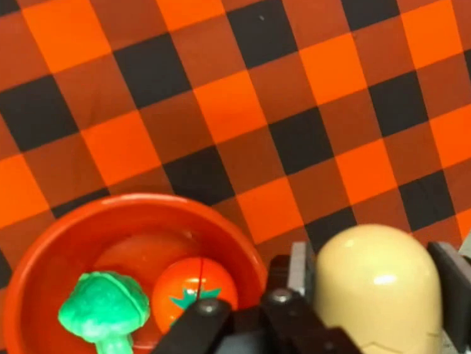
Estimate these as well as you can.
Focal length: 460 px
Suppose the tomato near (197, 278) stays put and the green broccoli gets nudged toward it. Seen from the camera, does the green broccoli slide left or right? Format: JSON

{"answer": "right"}

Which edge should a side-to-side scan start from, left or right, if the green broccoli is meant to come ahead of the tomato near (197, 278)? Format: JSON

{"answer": "left"}

